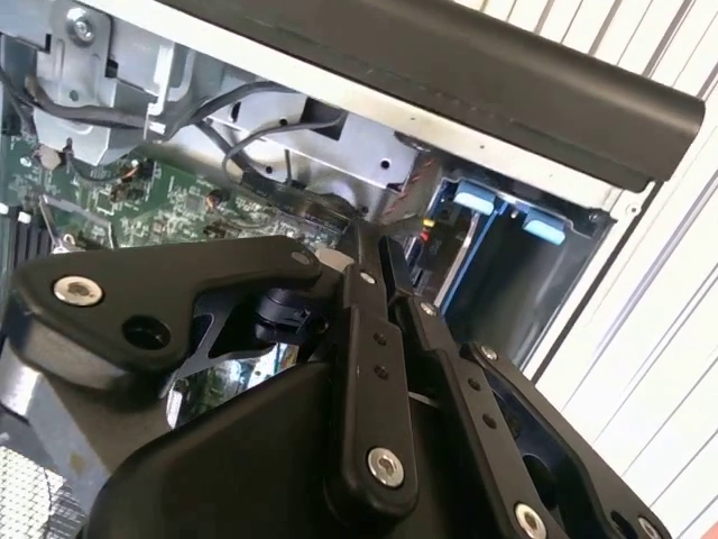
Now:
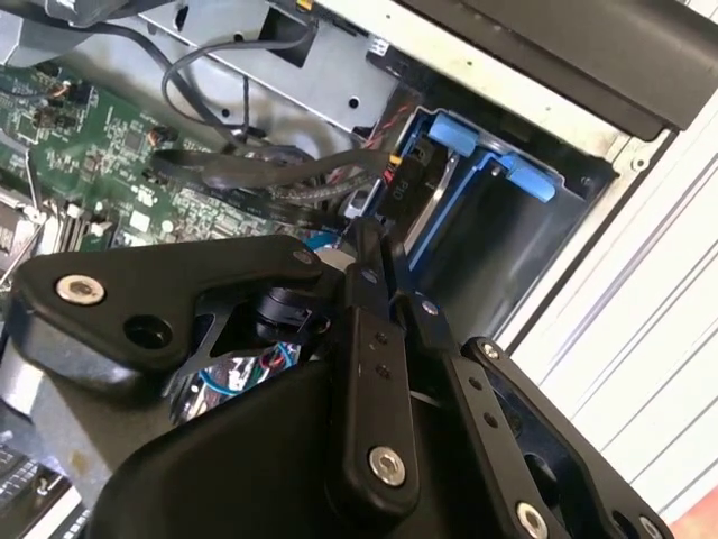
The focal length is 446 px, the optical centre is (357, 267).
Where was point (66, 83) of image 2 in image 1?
[135, 163]
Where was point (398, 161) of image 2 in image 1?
[431, 223]
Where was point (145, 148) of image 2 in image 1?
[203, 208]
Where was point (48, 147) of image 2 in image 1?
[122, 216]
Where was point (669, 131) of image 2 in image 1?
[654, 183]
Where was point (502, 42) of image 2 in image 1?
[506, 128]
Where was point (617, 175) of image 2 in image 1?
[615, 221]
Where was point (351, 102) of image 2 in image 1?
[383, 164]
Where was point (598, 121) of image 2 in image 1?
[593, 180]
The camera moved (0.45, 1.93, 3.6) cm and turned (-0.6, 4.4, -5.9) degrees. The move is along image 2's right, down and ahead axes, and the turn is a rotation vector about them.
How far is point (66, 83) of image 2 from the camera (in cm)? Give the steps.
Same point in image 1: (135, 163)
Lens distortion: small
Corrected for the turn = (135, 163) rotated by (0.6, -4.4, 5.9) degrees = (103, 128)
Parallax in y = 128 − 83 = 45 px
Pixels from centre = 128 − 267 = -139 px
Depth = (focal length × move down − pixels from centre × move ahead) ÷ parallax = (446 × 1.93 − (-139) × 3.6) ÷ 45 = (860.78 − (-500.4)) ÷ 45 = 1361.18 ÷ 45 = 30.2 cm
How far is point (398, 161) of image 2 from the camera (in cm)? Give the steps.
Same point in image 1: (431, 223)
Lens distortion: small
Corrected for the turn = (431, 223) rotated by (0.6, -4.4, 5.9) degrees = (401, 225)
Parallax in y = 225 − 161 = 64 px
Pixels from centre = 225 − 267 = -42 px
Depth = (focal length × move down − pixels from centre × move ahead) ÷ parallax = (446 × 1.93 − (-42) × 3.6) ÷ 64 = (860.78 − (-151.2)) ÷ 64 = 1011.98 ÷ 64 = 15.8 cm
